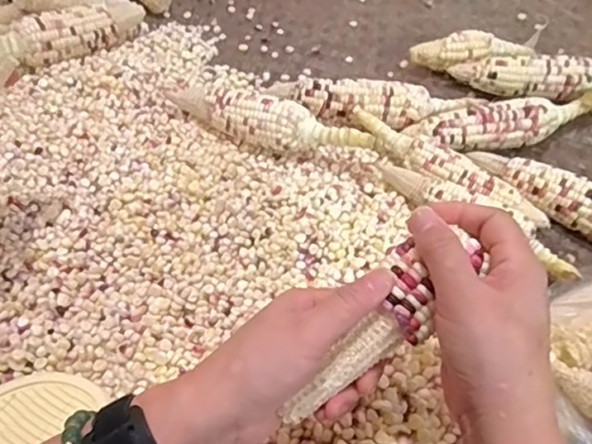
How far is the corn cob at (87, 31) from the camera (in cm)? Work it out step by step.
Opposite edges: (16, 45), (144, 11)
True size ≈ 16.2 cm
Size in the image = √((144 - 16)² + (45 - 11)²) = 132 px
Focal length ≈ 540 px
Depth = focal length · true size / size in the image = 540 · 16.2 / 132 = 66.3 cm
